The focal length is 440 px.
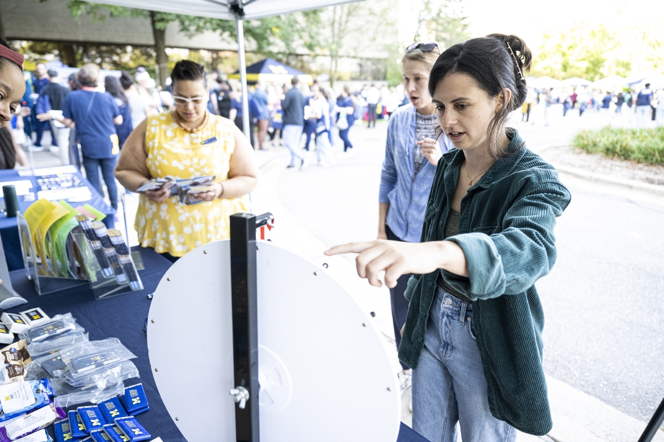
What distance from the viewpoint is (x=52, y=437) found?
108 cm

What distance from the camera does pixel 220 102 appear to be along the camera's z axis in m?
10.6

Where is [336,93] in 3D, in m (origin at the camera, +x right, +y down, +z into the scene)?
(0.26, -7.20, 24.67)

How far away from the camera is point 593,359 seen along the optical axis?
10.1 feet

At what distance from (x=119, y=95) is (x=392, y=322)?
5.68 m

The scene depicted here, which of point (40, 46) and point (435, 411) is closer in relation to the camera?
point (435, 411)

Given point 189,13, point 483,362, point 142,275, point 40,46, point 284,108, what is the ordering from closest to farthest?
point 483,362 < point 142,275 < point 189,13 < point 284,108 < point 40,46

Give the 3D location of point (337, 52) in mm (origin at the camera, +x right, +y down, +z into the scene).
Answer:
(325, -9450, 24531)

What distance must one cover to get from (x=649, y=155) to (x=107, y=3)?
768 centimetres

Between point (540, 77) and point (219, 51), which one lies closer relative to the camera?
point (540, 77)

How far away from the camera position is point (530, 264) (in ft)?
2.45

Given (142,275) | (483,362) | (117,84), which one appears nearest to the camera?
(483,362)

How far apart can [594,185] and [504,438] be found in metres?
7.64

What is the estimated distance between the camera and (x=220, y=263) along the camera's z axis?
85 cm

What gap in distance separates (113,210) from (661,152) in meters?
7.43

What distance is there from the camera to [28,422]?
1.07m

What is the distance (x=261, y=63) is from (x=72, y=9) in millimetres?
5621

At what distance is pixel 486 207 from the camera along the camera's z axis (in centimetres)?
106

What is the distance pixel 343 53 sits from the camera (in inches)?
1013

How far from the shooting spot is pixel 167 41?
19547 millimetres

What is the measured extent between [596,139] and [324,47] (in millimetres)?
17564

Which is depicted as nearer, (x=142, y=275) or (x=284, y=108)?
(x=142, y=275)

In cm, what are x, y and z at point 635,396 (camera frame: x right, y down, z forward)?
(188, 109, 271)
